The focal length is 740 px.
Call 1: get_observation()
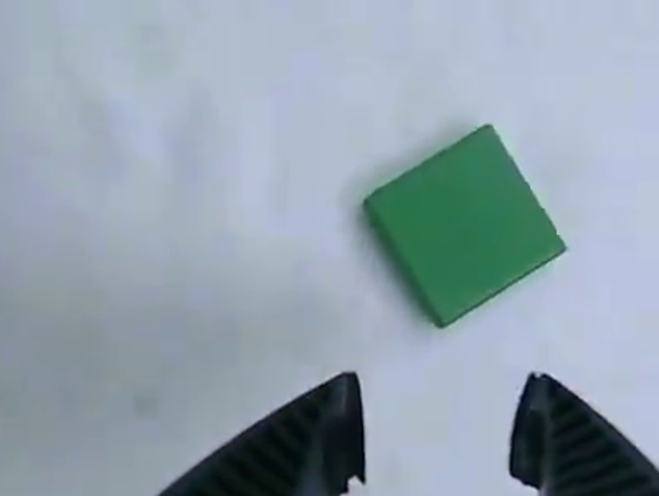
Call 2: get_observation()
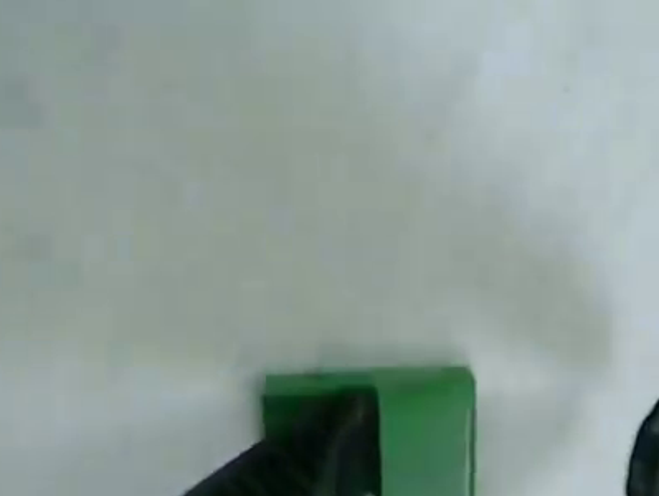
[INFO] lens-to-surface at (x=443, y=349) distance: 13.0 centimeters.
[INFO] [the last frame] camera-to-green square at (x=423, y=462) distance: 12.9 centimeters.
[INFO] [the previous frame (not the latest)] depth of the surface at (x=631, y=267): 17.8 centimeters.
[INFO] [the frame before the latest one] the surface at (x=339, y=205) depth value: 17.9 centimeters.
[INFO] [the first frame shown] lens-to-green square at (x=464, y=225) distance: 17.2 centimeters.
